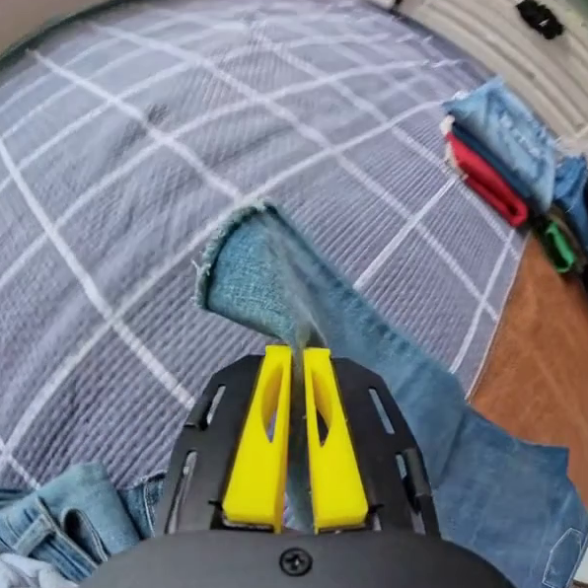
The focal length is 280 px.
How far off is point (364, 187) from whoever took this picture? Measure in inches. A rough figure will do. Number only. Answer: 17
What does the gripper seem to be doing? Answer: It seems to be handling a pair of jeans, perhaps to fold or sort them with the other clothes.
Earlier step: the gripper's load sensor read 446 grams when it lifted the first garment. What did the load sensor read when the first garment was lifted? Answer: 446 grams
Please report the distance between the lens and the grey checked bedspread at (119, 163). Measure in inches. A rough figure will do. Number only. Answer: 13
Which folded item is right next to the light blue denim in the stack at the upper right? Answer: Dark blue and red folded clothes are next to the light blue denim.
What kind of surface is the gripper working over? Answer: It is working over a grey quilted cover with a pattern of white crossing lines, which looks like a bedspread.
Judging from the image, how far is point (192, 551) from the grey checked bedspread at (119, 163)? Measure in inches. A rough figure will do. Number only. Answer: 18
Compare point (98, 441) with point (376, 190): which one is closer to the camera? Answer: point (98, 441)
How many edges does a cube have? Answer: 12 edges
